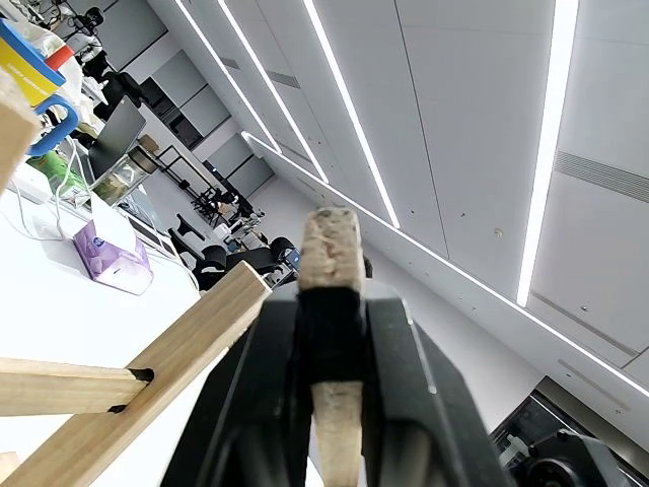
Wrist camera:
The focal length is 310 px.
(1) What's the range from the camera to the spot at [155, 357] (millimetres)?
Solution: I'd estimate 201 mm.
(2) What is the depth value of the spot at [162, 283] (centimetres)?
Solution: It's roughly 72 cm from the lens.
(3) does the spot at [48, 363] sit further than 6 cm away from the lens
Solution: Yep
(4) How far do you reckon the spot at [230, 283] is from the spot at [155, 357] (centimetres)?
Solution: approx 7 cm
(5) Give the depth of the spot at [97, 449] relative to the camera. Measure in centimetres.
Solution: I'd say 18 cm.
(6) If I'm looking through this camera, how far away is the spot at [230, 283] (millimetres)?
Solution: That's 222 mm.
